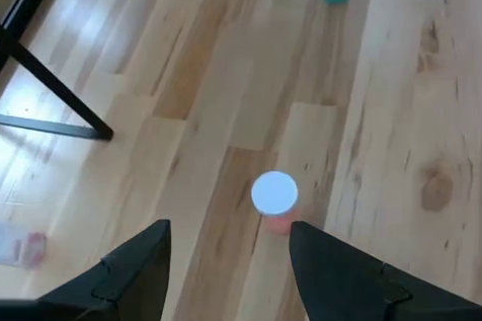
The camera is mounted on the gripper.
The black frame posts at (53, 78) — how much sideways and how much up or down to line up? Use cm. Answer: It needs 12.4 centimeters to the left and 4.4 centimeters up.
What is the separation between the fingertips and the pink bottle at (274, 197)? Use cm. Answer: My estimate: 8.2 centimeters.
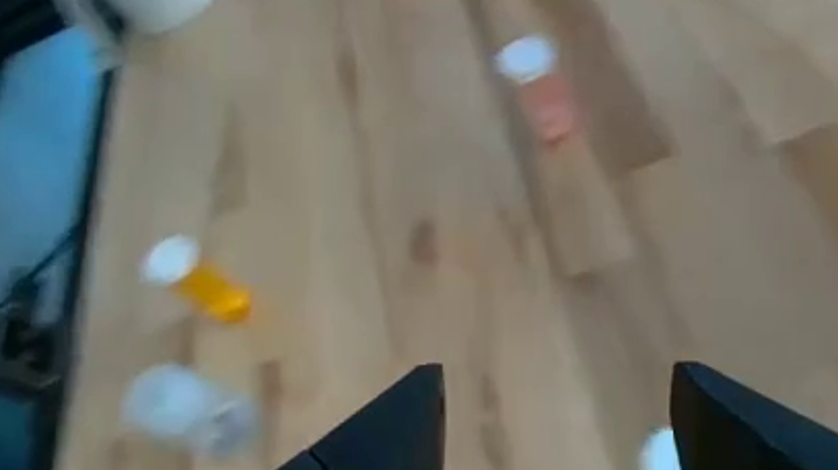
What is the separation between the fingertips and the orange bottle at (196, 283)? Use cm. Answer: My estimate: 31.5 centimeters.
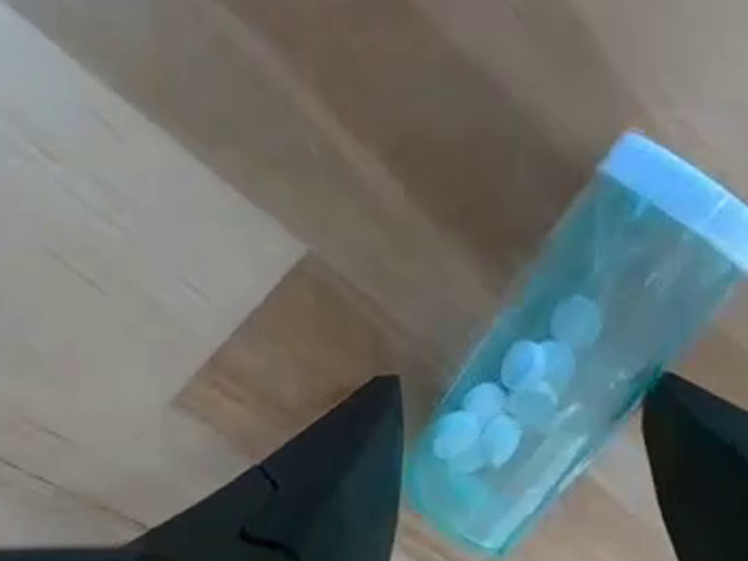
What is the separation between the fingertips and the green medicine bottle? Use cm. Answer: My estimate: 1.8 centimeters.
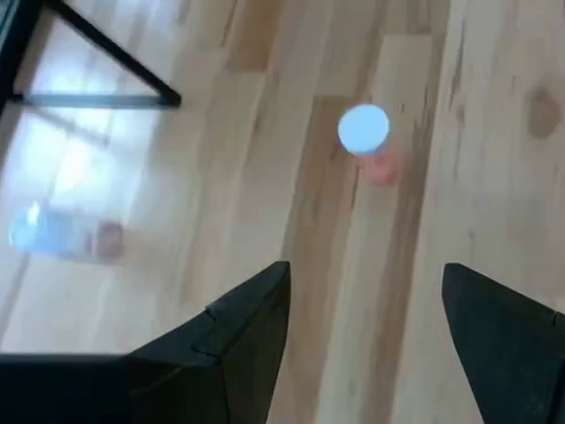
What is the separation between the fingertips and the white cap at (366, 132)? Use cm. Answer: My estimate: 10.4 centimeters.
